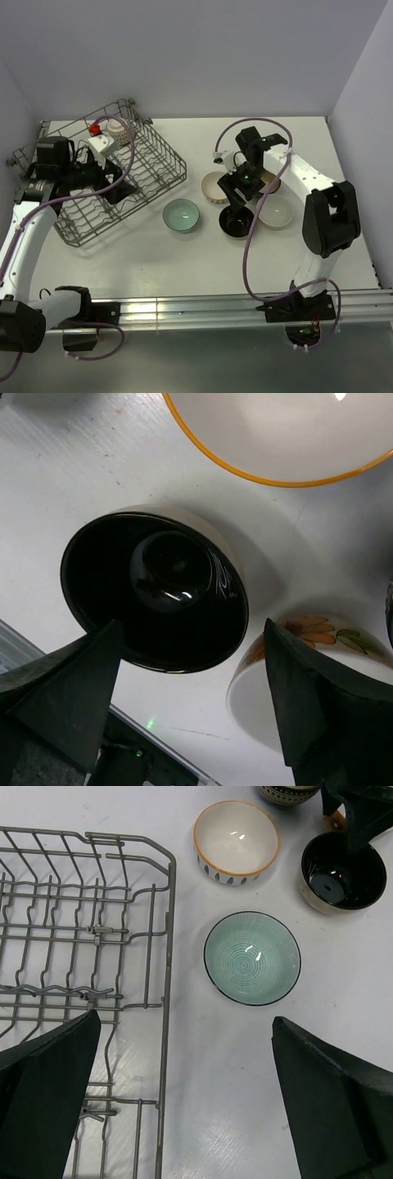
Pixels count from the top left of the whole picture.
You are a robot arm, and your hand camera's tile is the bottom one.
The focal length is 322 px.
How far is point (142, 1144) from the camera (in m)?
0.354
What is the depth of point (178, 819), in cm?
46.8
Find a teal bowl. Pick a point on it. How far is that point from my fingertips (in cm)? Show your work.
Where the fingertips would meet: pixel (185, 1022), depth ≈ 14.9 cm
Teal bowl: pixel (252, 958), depth ≈ 40.5 cm
Forward = object depth - fingertip depth = 40.5 - 14.9 = 25.6 cm
Right of the fingertips ≈ 7.5 cm
Down from the fingertips ≈ -5.1 cm
Total distance = √(forward² + right² + down²) = √(25.6² + 7.5² + (-5.1)²) = 27.2 cm
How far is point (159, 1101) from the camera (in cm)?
30.4
